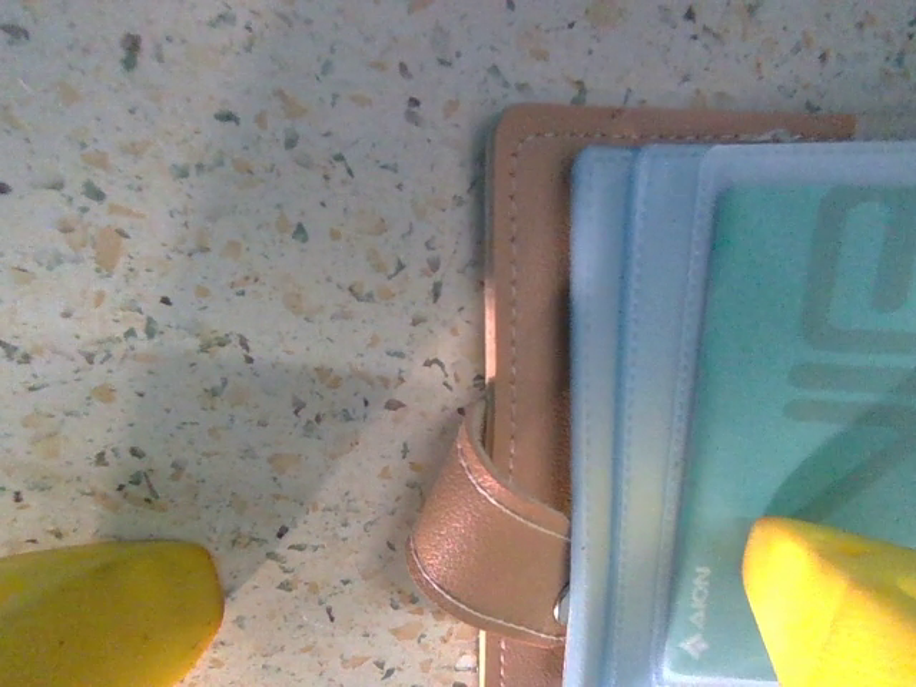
fingertips to the teal card at (802, 372), full move in tool frame pls
Tell me briefly. -> Head 5.2 cm right, 3.0 cm up and 0.7 cm forward.
How much up-down offset separates the card holder at (523, 286) from the TCP's approach line in the tool frame? Tell me briefly. -> Target offset 4.2 cm up.
Sideways distance, fingertips to the card holder at (523, 286)? Tell me briefly. -> It comes to 0.8 cm right.
By how much should the gripper move forward to bring its tips level with the card holder at (523, 286)? Tell me briefly. -> 1.1 cm ahead.
